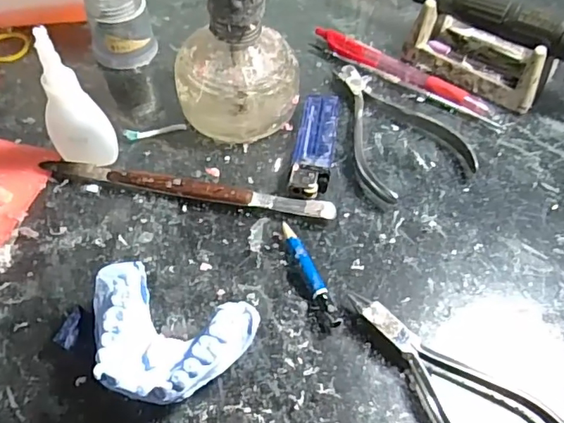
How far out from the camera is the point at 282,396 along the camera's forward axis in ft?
0.79

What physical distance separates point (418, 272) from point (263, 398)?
4.25 inches

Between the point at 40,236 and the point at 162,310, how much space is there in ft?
0.27

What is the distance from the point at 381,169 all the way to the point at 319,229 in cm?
6.2

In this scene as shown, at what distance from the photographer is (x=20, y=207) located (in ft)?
0.98

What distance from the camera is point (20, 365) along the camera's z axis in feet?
0.81

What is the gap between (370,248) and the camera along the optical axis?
29.1cm

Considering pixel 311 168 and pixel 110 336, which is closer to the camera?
pixel 110 336

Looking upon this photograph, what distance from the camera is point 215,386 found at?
0.24 metres

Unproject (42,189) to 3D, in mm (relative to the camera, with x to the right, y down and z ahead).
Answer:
(-139, -13, 307)

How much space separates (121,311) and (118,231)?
6.9 centimetres

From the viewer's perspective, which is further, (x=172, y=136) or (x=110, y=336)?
(x=172, y=136)

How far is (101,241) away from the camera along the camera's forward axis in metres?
0.29

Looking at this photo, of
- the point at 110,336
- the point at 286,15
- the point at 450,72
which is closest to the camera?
the point at 110,336

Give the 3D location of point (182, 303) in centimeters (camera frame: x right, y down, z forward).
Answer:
(-5.1, 4.7, 26.7)

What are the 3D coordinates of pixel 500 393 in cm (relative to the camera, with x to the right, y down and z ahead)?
(10.3, 8.6, 23.9)

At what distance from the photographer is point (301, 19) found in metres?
0.42

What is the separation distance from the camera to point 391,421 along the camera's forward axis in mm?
236

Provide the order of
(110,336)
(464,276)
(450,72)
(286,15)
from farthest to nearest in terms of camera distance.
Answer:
(286,15)
(450,72)
(464,276)
(110,336)

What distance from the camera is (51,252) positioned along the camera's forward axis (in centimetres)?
28.4

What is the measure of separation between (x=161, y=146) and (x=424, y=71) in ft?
0.65

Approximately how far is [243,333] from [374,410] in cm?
7.1

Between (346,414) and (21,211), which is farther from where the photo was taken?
(21,211)
